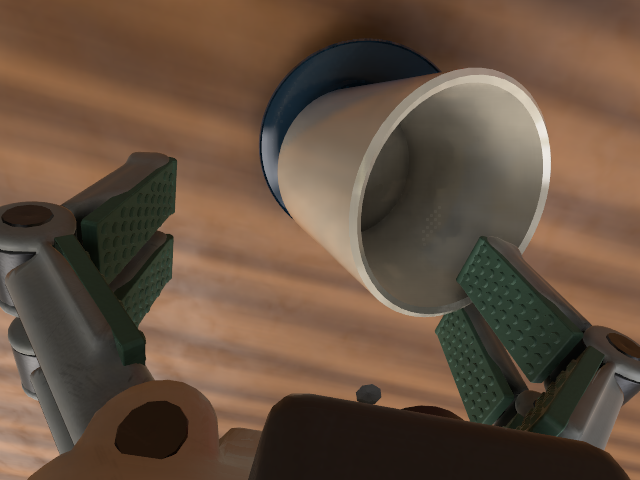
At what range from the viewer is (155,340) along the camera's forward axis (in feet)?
0.96

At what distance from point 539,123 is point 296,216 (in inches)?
3.96

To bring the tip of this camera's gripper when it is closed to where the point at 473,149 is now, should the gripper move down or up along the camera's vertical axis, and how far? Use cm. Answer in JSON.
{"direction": "up", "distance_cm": 4.6}

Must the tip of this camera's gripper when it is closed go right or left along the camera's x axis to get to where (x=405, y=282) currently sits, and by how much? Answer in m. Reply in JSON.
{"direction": "right", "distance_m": 0.034}

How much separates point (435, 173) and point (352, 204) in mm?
97

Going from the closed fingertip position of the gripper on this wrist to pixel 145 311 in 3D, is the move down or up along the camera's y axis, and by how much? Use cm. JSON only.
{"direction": "down", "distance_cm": 1.8}

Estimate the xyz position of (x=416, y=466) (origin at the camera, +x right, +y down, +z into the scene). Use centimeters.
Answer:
(0.7, 1.6, 2.6)

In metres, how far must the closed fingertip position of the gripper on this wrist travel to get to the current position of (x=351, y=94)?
0.06

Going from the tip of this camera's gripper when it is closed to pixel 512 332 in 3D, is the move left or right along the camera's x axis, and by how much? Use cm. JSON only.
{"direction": "right", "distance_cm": 5.6}

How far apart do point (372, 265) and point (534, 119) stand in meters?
0.08

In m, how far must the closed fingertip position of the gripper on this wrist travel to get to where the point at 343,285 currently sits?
0.13

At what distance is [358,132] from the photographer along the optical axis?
0.11 m

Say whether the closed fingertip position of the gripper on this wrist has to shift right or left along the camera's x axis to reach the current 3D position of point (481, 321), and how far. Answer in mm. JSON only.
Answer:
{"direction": "right", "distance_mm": 59}

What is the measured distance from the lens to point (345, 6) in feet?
0.57

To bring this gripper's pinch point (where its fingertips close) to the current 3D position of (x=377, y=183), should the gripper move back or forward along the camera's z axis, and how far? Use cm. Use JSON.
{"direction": "forward", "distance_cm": 6.1}

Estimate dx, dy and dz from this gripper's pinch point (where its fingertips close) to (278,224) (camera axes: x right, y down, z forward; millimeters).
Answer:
(-29, -16, 98)

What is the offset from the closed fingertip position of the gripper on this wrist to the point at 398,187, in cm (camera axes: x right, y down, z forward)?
(4.3, -3.6, 6.8)

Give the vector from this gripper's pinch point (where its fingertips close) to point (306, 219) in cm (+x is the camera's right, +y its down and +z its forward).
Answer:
(-0.7, -1.5, 1.2)

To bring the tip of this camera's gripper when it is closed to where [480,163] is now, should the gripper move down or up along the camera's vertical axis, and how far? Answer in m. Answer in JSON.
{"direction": "up", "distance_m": 0.039}

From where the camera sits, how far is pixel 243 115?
20.0 centimetres
